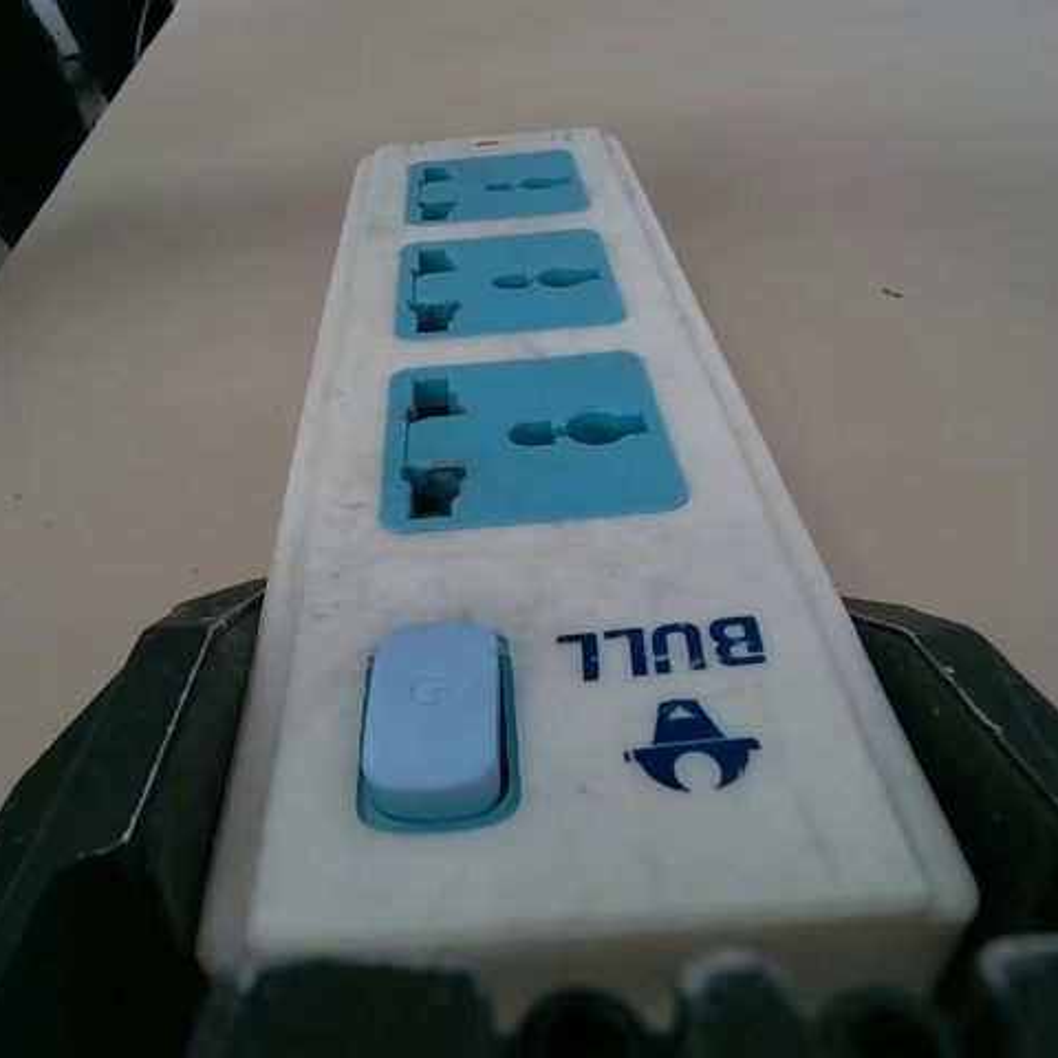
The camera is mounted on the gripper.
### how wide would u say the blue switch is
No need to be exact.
1 centimetre or so.

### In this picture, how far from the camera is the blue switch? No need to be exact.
7 centimetres from the camera.

